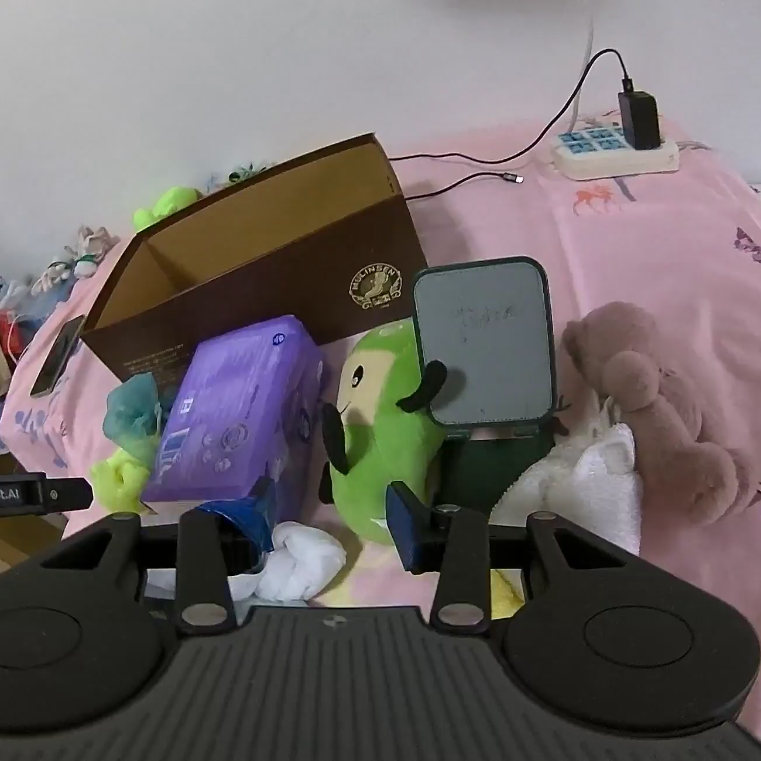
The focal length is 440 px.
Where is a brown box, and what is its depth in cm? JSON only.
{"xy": [315, 239], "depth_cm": 30.0}
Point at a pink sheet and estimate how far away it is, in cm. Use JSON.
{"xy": [653, 242], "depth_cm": 31.4}
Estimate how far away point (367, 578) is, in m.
0.235
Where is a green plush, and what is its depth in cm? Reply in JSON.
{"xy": [380, 434], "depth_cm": 22.4}
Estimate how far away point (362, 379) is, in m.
0.244
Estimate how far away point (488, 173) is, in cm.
48.6
